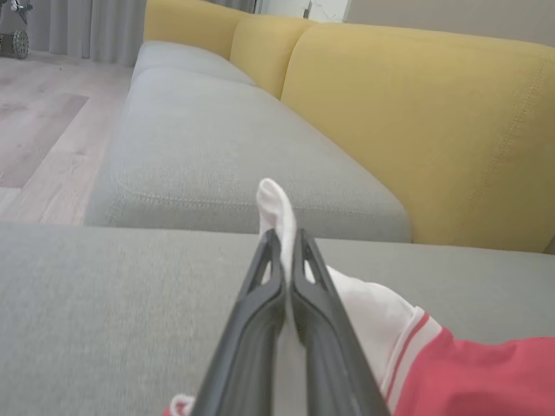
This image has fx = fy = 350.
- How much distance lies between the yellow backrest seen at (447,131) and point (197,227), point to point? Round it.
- roughly 0.50 meters
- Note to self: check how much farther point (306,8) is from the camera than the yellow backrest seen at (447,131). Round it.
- roughly 1.46 meters
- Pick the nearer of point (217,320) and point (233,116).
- point (217,320)
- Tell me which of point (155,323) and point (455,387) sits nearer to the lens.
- point (455,387)
